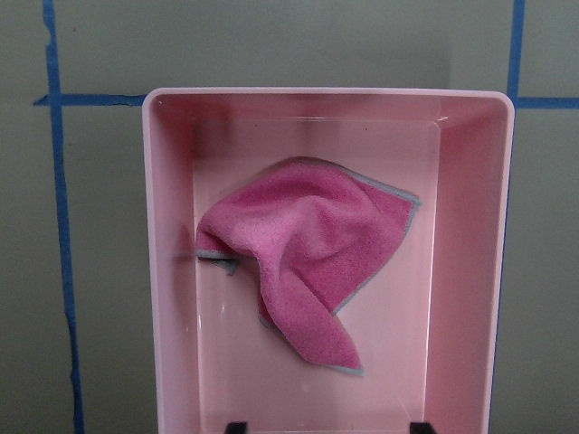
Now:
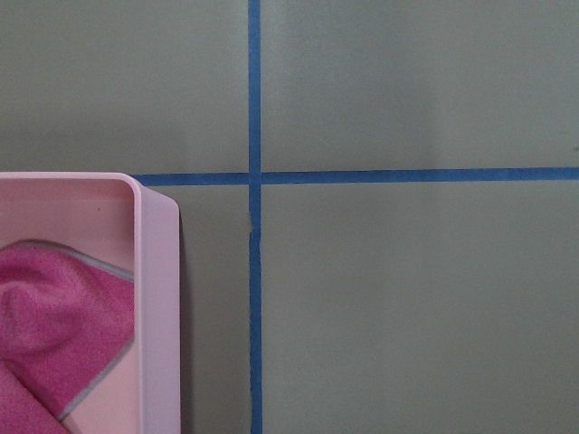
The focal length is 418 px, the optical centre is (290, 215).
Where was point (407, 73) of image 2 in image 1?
out of view
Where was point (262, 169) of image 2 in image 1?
[519, 93]
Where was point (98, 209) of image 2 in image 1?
[368, 129]
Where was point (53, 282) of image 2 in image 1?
[336, 196]
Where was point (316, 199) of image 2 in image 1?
[565, 122]
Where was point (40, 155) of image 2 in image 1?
[311, 75]
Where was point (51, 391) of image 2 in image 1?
[324, 294]
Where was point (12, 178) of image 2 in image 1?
[388, 95]
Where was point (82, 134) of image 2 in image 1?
[354, 55]
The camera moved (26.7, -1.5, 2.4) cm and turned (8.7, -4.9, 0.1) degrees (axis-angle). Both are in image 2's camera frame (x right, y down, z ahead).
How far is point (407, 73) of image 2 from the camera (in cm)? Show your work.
In image 1: out of view, so can't triangulate
Depth ≈ 34.8 cm
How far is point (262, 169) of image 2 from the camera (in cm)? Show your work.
In image 1: (519, 93)
Lens distortion: small
Without the rotation = (519, 93) rotated by (-8.7, 4.9, -0.1) degrees = (559, 155)
Parallax in x = 559 - 262 = 297 px
Pixels from centre = 559 - 290 = 269 px
Depth = (focal length · move right - pixels from centre · move ahead) / parallax = (418 · 26.7 - 269 · 2.4) / 297 = (11160.6 - 645.6) / 297 = 10515 / 297 = 35.4 cm
